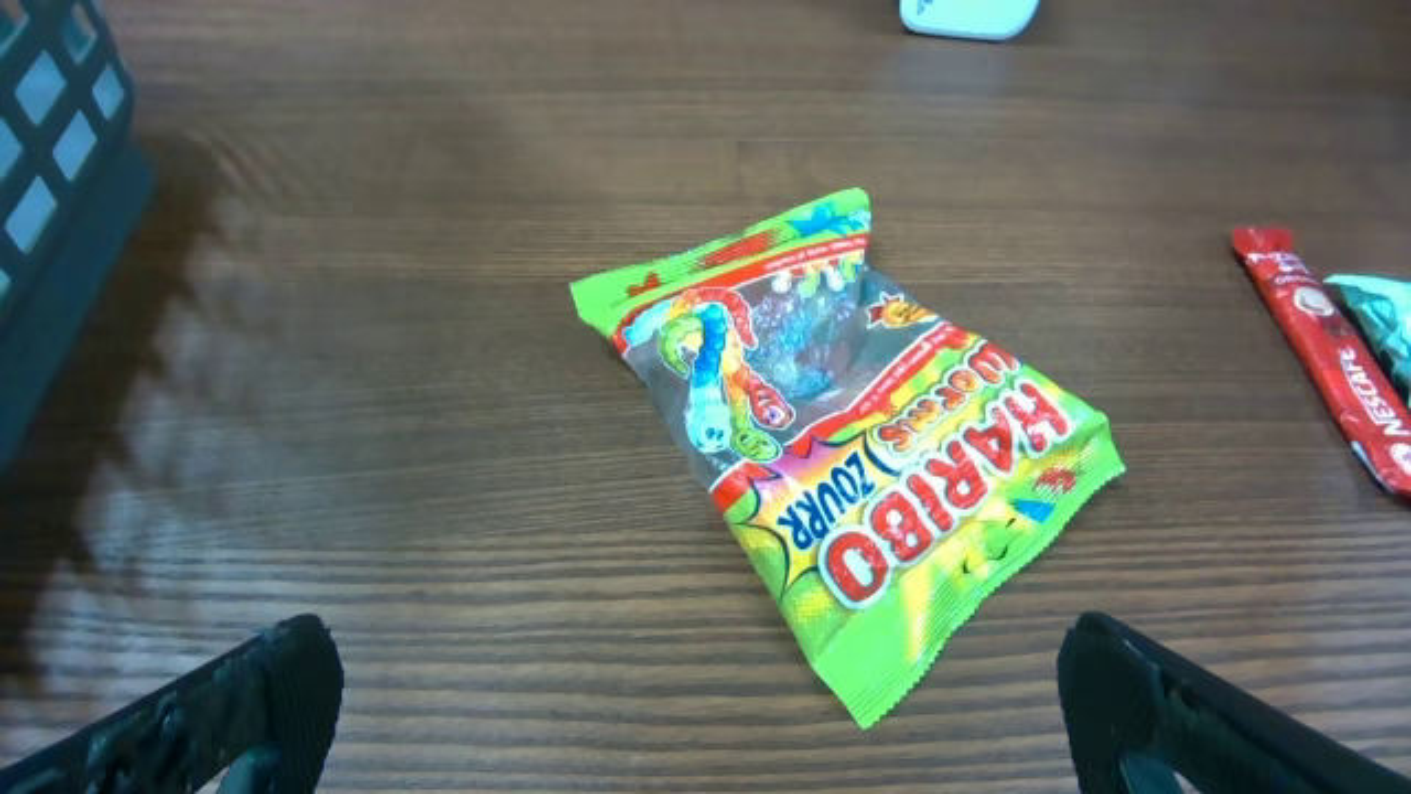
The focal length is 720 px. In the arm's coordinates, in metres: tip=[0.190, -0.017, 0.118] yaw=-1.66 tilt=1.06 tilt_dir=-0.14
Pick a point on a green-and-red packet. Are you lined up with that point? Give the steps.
Green-and-red packet: pixel (898, 459)
Spot straight below the gripper: (657, 779)
Gap right in the picture ≈ 0.075 m
Gap up in the picture ≈ 0.093 m
Picture right, in the arm's axes = (cos(yaw), sin(yaw)) = (cos(-1.66), sin(-1.66)) = (-0.089, -0.996)
Picture up, in the arm's axes = (-sin(yaw), cos(yaw)) = (0.996, -0.089)
Move = gap right × picture right + gap up × picture up = 0.075 × (-0.089, -0.996) + 0.093 × (0.996, -0.089) = (0.086, -0.083) m
Goal = tip + move = (0.190, -0.017) + (0.086, -0.083) = (0.276, -0.100) m
Distance to move = √(0.086² + (-0.083)²) = 0.120 m
Lined up (within 0.02 m)? 0.120 ≥ 0.02, so no
